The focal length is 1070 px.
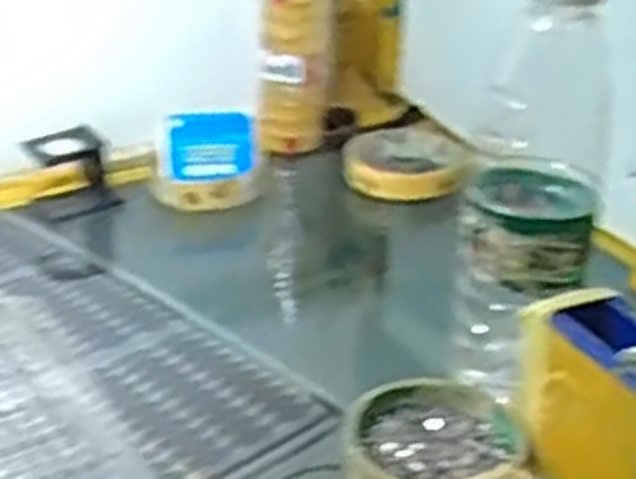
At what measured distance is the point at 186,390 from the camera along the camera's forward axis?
560 mm

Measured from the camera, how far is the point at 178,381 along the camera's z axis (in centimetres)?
56.7

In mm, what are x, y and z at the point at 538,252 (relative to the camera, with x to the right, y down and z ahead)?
(104, 6, 505)

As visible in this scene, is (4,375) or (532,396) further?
(4,375)

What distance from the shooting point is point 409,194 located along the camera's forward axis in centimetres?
77.8

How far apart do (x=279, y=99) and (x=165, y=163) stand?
0.122m

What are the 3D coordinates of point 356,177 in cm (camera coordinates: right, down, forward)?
(2.9, -4.6, 79.7)

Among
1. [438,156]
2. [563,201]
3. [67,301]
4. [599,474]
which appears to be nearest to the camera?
[599,474]

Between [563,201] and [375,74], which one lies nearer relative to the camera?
[563,201]

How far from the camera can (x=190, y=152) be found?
0.769 metres

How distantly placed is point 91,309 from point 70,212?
171 mm

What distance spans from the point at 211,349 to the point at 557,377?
20.3 cm

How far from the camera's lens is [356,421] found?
0.514 meters

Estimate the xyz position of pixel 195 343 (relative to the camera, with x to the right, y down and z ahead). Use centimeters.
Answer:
(-6.9, 5.9, 60.6)

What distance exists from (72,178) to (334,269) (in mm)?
326

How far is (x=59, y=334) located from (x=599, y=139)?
379mm

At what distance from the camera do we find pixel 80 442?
1.673 ft

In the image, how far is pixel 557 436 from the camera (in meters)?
0.489

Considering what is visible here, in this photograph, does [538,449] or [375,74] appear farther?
[375,74]

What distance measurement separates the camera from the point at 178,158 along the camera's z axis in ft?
2.520

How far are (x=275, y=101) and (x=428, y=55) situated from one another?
147 mm

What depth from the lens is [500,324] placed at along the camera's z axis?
53.8cm

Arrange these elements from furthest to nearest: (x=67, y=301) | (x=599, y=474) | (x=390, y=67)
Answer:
1. (x=390, y=67)
2. (x=67, y=301)
3. (x=599, y=474)
